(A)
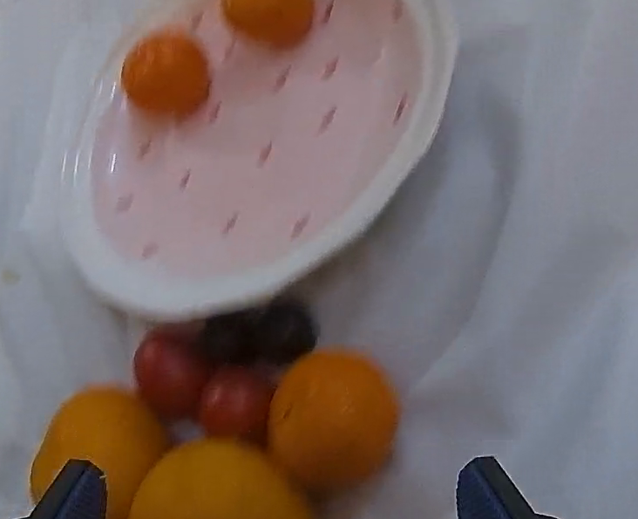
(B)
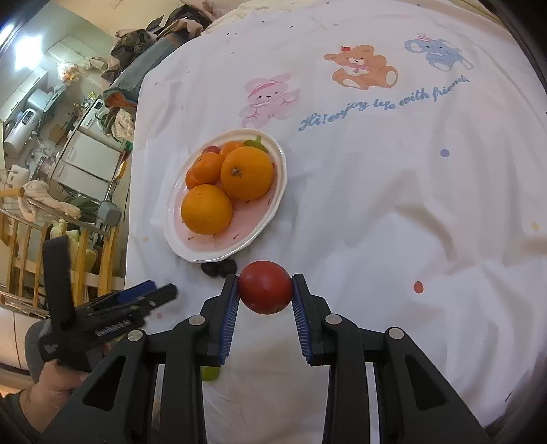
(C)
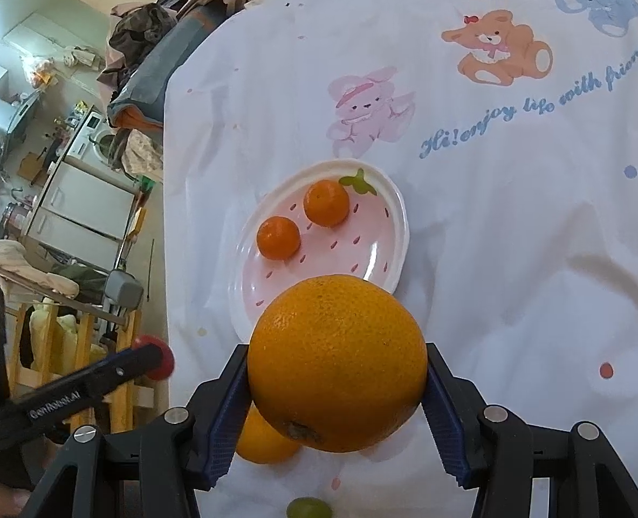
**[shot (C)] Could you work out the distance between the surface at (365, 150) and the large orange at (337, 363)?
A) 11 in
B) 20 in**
A)

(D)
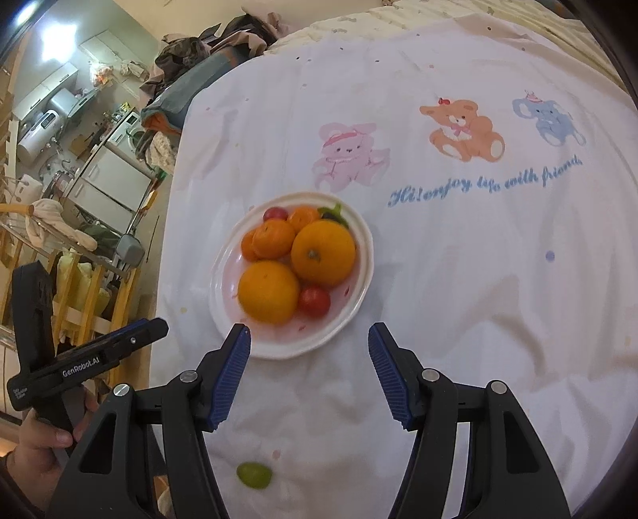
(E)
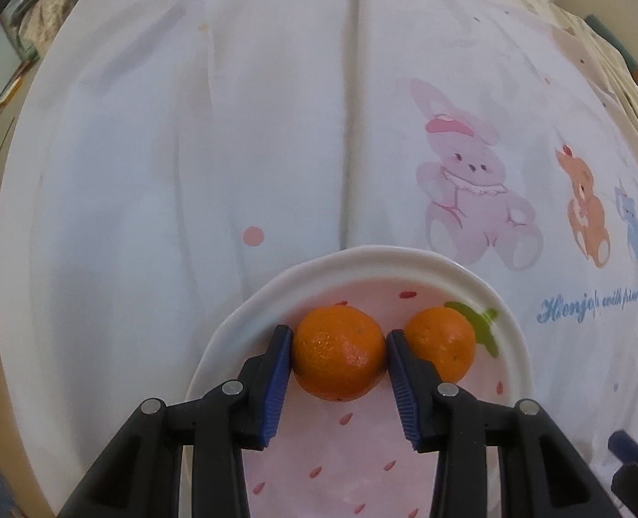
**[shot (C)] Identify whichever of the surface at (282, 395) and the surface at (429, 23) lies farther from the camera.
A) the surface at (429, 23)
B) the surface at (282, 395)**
A)

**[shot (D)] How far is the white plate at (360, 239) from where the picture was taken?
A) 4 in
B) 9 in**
B)

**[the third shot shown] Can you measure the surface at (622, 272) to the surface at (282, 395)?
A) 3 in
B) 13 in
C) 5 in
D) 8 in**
D)

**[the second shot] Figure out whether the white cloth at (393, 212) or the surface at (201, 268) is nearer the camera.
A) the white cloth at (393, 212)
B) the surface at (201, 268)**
A)

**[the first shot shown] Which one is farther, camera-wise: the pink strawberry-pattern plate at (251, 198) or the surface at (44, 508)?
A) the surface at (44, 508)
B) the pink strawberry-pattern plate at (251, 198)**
B)

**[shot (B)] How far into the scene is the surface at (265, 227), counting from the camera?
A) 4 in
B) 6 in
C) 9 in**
C)

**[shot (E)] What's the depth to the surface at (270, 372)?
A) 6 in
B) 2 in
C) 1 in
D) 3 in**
D)

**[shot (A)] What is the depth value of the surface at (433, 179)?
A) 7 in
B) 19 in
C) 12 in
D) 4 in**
A)

